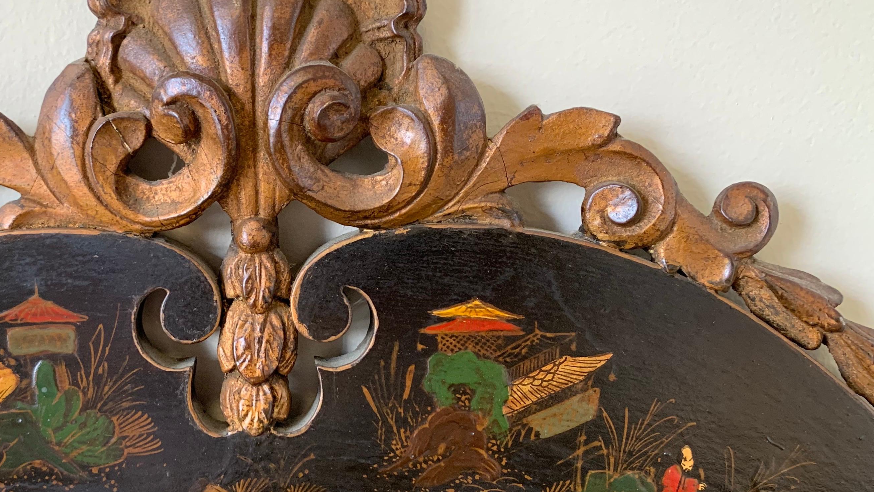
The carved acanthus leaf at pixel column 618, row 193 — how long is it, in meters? 0.105
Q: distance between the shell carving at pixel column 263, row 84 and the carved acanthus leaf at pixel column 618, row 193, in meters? 0.131
